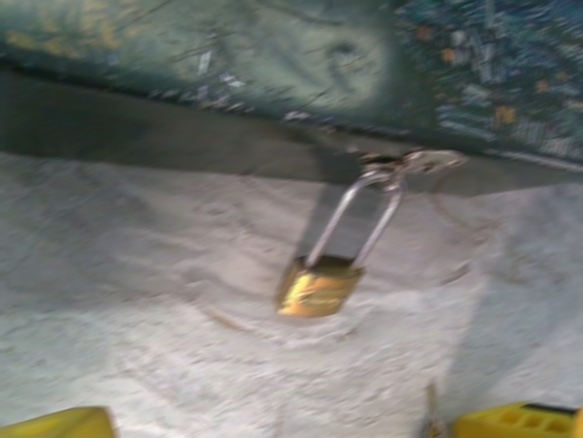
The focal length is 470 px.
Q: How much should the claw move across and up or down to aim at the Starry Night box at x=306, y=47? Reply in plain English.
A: Move the gripper 0.3 inches to the left and 2.7 inches up.
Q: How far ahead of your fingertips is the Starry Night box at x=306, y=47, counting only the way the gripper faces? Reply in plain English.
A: 2.1 inches forward.
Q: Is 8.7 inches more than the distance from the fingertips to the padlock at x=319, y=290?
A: yes
